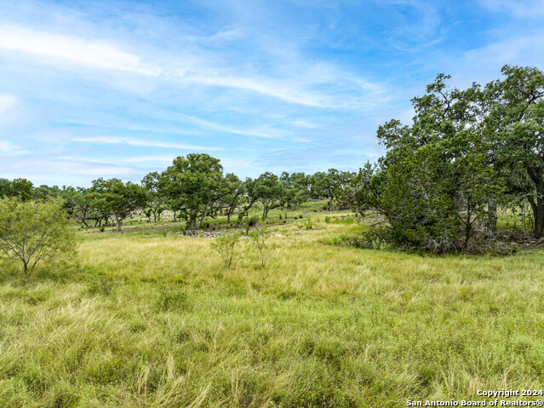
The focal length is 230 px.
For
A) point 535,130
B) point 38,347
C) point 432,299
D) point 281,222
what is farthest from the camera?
point 281,222

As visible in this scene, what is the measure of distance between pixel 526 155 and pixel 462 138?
2873mm

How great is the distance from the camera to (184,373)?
10.4 ft

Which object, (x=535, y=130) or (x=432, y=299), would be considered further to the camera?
(x=535, y=130)

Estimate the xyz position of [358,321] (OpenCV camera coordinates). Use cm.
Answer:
(170, 231, 456)

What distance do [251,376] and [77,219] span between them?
6807 cm

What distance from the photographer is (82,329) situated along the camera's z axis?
3.99 m

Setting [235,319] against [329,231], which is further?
[329,231]

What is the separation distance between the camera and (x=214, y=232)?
88.8ft

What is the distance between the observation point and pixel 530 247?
13.0 metres

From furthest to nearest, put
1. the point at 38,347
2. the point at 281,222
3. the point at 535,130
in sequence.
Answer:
the point at 281,222 → the point at 535,130 → the point at 38,347

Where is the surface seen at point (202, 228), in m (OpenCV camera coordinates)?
(-8.99, 3.20, 29.98)

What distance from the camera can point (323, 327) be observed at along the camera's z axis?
433 cm

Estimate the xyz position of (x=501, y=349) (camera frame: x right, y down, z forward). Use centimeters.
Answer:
(345, 219, 349)

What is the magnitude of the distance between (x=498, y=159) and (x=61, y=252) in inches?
830

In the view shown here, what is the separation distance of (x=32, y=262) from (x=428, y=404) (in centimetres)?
1363

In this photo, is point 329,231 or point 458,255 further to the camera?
point 329,231

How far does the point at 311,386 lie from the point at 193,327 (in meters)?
2.37

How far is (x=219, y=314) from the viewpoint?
16.1 feet

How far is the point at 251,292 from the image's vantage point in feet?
20.6

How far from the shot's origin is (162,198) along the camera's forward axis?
3696cm

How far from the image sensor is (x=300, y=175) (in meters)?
71.7

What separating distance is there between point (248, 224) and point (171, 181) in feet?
33.5
